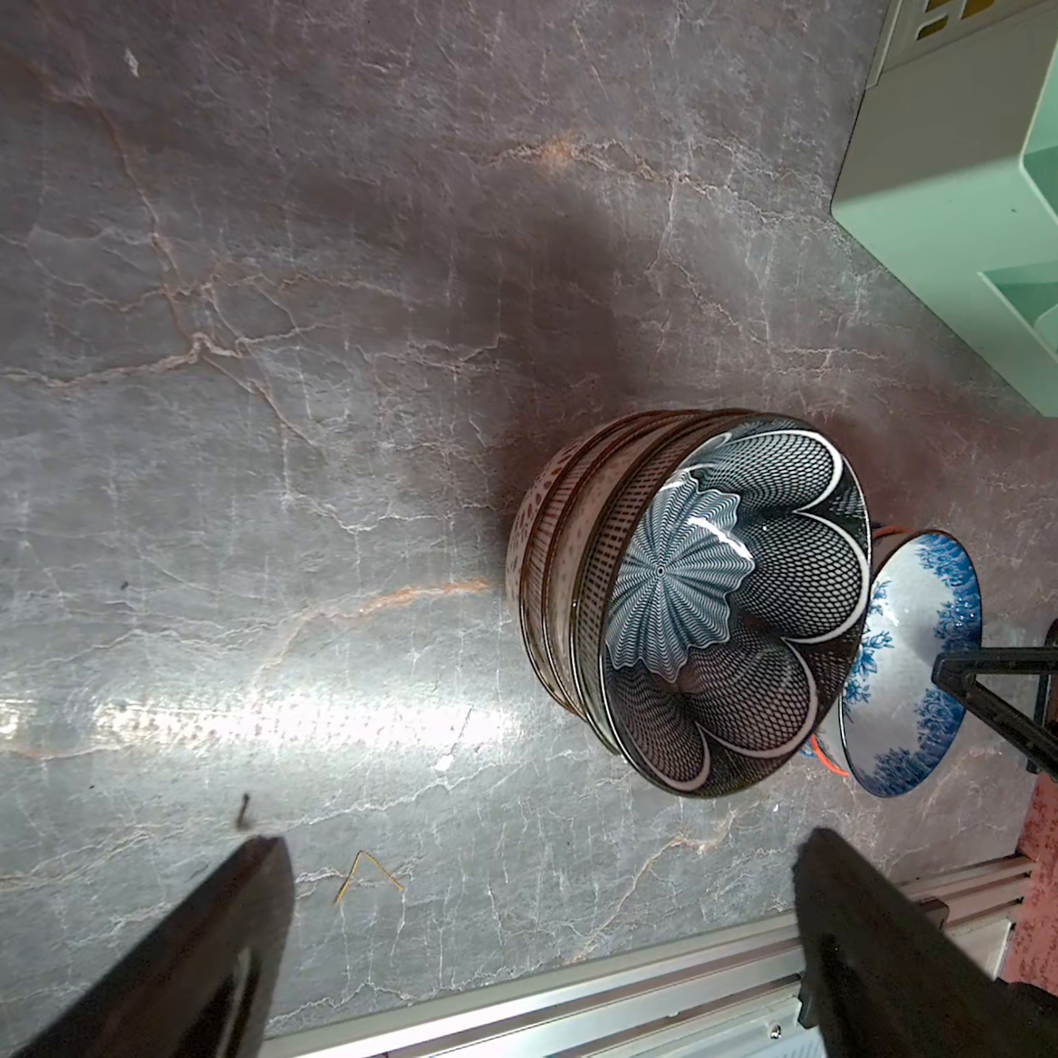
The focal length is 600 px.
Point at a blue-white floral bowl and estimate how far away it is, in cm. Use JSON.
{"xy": [902, 718], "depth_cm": 30.8}
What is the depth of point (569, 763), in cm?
29.9
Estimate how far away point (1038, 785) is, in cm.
67.3
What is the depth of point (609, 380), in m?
0.270
